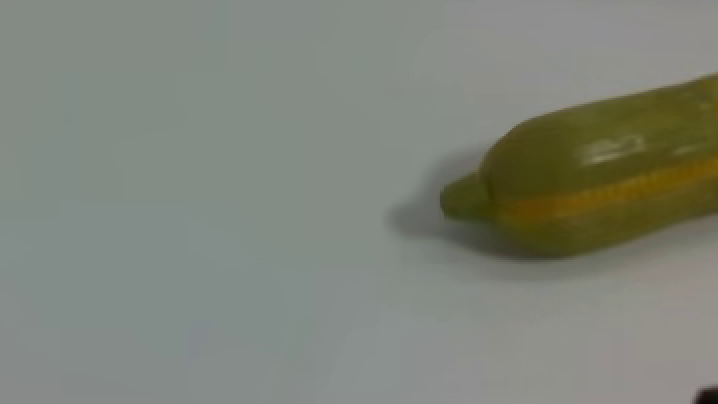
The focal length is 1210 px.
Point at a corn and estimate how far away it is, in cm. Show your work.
Pixel: (649, 171)
Edge pixels: (626, 96), (661, 226)
Size in the image = sqrt((661 - 626)^2 + (226 - 96)^2) = 135 px
Actual size: about 4.0 cm
Depth = focal length * actual size / size in the image = 1210 * 4.0 / 135 = 35.9 cm
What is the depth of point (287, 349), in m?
0.37
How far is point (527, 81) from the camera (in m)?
0.44
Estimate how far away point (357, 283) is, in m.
0.38
